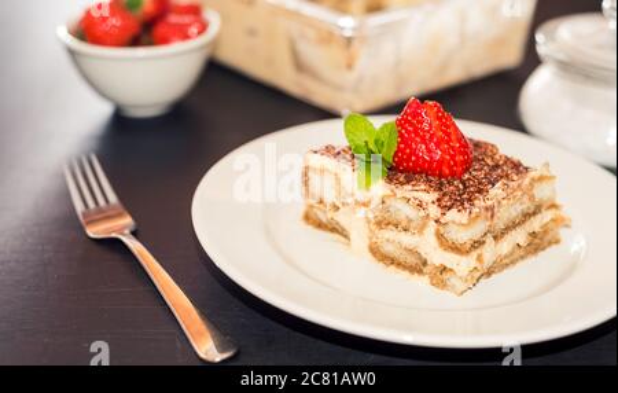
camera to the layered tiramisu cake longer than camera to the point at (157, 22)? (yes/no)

No.

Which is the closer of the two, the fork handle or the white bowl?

fork handle

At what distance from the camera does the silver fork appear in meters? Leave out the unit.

0.608

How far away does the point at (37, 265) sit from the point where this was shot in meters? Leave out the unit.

0.586

